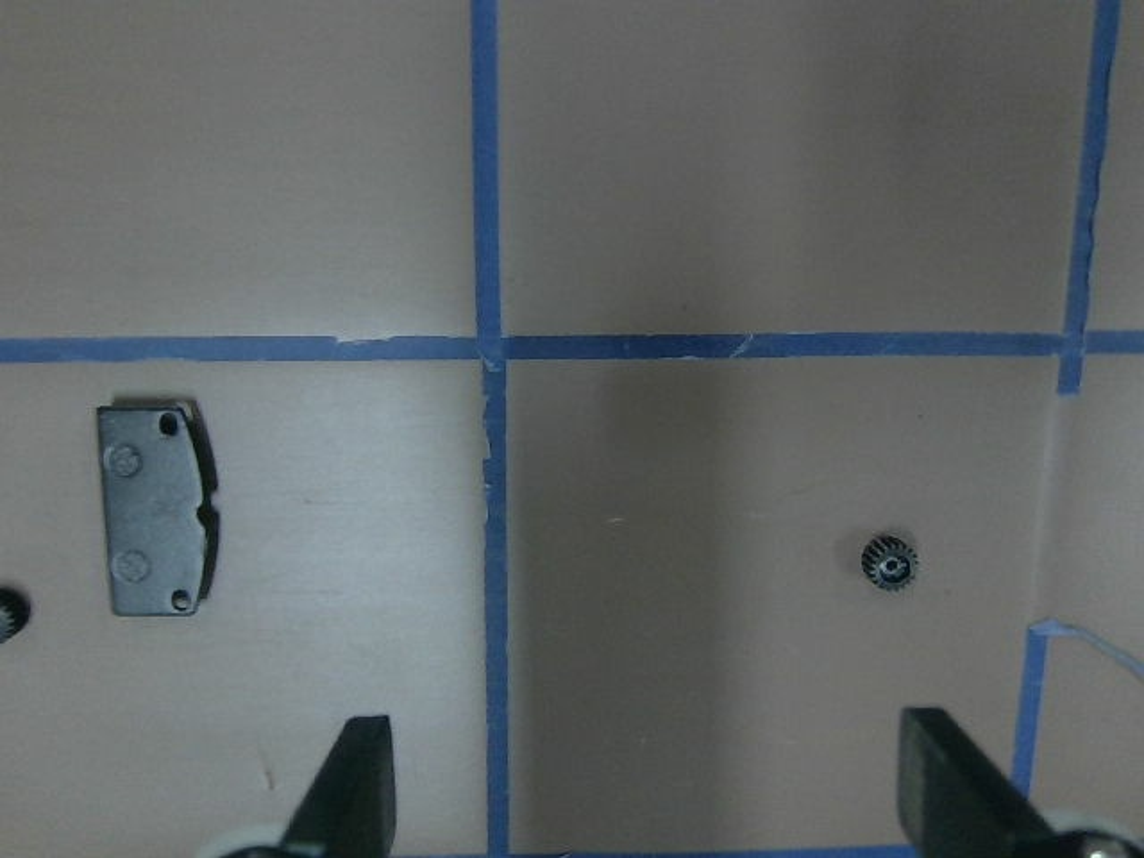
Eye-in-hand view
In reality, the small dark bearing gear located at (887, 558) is 1 in wide.
